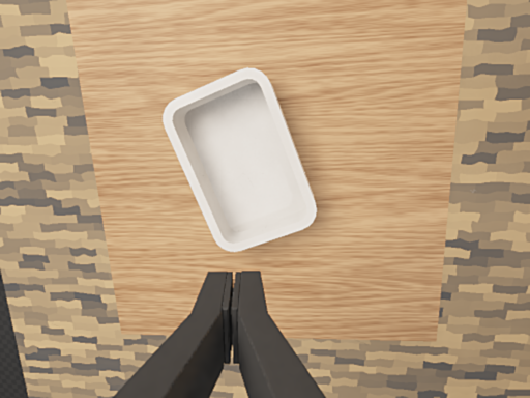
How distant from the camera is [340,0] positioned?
0.785 ft

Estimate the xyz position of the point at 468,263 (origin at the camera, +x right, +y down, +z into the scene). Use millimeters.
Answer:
(174, 55, 277)

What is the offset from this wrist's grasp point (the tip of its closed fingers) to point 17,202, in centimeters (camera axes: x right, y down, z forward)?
(-22.1, -3.3, 18.4)

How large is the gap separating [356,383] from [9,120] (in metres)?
0.401

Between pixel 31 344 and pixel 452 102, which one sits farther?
pixel 31 344

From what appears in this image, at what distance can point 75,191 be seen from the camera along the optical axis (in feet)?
0.971

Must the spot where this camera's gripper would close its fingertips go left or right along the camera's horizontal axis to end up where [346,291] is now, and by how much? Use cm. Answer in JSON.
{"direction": "right", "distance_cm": 8.4}

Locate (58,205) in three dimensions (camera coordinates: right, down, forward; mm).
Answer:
(-192, 6, 301)

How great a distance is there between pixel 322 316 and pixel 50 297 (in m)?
0.270

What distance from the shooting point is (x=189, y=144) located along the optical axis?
0.260 m

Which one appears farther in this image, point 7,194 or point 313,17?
point 7,194

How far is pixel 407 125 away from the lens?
0.837ft

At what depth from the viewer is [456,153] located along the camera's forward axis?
10.13 inches

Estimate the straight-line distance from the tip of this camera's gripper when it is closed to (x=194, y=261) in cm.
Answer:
18.9

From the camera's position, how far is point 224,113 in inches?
10.36

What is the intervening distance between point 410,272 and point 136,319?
26.2cm

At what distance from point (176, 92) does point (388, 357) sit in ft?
0.998

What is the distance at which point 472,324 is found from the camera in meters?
0.290

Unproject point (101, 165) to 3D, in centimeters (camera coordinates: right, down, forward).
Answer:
(-14.4, -3.0, 28.7)

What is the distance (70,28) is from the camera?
263 mm

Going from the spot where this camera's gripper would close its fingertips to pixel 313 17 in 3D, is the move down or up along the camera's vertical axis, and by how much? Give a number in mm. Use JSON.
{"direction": "up", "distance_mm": 172}

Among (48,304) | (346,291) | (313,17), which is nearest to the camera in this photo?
(313,17)

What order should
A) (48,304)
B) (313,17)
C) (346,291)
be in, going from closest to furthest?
(313,17) → (346,291) → (48,304)

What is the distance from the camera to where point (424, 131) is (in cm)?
25.5

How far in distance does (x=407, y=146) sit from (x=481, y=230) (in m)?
0.096

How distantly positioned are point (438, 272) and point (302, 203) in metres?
0.133

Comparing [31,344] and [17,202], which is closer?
[17,202]
